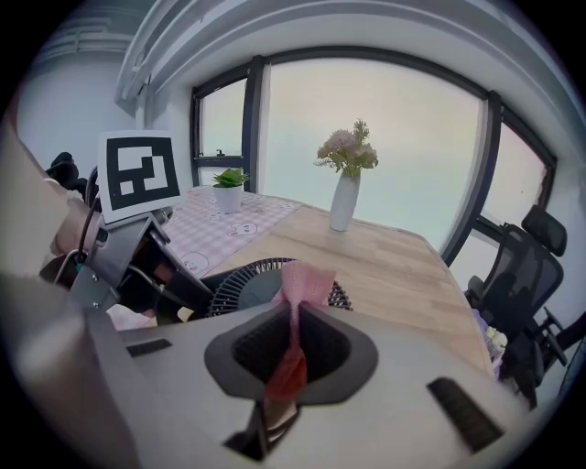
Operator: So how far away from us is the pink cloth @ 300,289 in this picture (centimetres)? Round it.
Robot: Seen from the camera, the pink cloth @ 300,289 lies at a depth of 11 cm.
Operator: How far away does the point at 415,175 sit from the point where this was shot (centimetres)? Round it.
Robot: From the lens, the point at 415,175 is about 67 cm away.
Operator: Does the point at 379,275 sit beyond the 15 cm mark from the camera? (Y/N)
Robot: Y
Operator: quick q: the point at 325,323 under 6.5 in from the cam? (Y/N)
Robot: Y
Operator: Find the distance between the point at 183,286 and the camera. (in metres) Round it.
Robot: Looking through the camera, the point at 183,286 is about 0.10 m away.
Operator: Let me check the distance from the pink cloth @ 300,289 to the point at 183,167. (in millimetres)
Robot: Measured in 3D, the distance from the pink cloth @ 300,289 to the point at 183,167 is 1968 mm.
